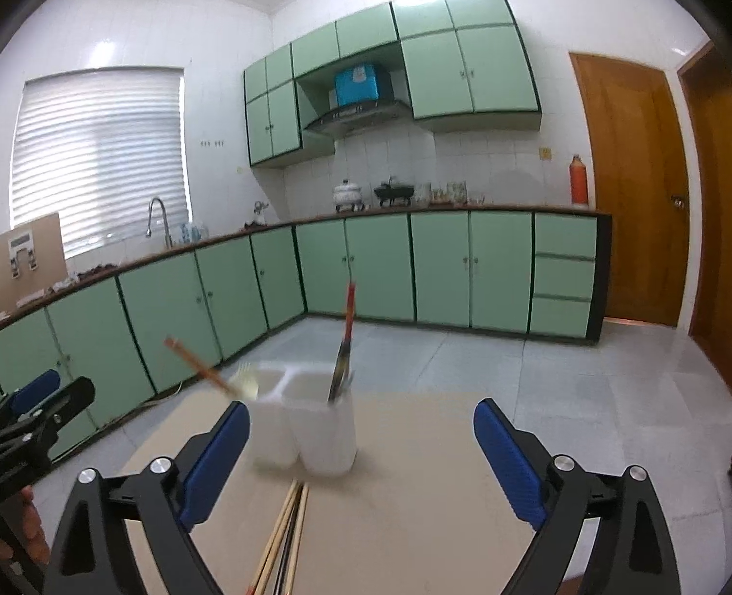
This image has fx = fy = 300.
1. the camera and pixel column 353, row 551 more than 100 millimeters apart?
Yep.
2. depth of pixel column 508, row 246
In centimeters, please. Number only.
148.5
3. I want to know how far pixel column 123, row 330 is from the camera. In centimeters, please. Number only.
112.9
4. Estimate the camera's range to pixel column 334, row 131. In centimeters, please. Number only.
214.4
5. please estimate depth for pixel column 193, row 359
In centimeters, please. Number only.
27.1
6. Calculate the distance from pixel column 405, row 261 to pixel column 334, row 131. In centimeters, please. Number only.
126.8
